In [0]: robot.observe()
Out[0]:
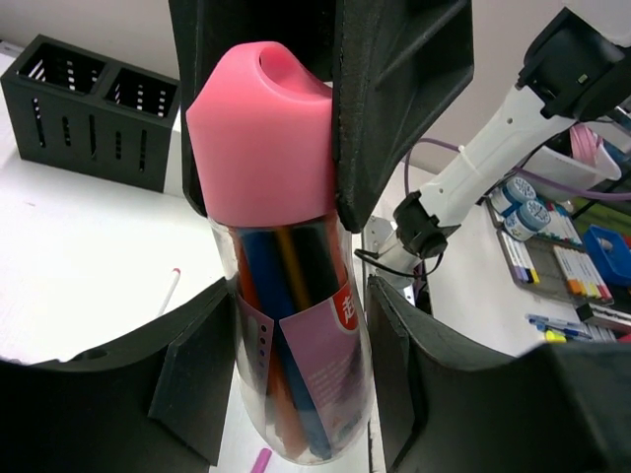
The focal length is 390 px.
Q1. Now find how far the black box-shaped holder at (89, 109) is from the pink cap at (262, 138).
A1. 18.9 in

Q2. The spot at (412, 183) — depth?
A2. 33.1 in

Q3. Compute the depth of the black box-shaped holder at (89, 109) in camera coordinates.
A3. 18.3 in

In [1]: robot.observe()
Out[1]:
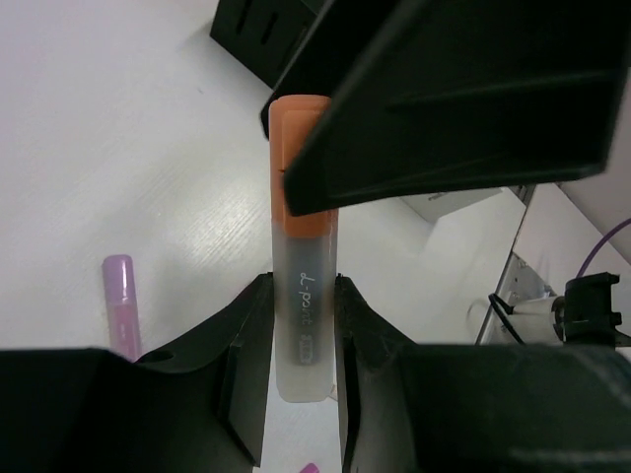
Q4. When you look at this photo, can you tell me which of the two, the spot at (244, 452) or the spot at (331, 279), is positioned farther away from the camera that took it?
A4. The spot at (331, 279)

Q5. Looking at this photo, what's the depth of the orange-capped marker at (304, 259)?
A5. 5.2 in

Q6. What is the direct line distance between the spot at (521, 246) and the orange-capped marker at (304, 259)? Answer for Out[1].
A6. 23.3 in

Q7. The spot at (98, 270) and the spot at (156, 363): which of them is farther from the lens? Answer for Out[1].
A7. The spot at (98, 270)

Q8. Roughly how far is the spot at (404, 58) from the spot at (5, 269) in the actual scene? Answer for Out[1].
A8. 14.7 in

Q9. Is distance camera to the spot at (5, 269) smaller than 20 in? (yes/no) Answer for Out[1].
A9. Yes

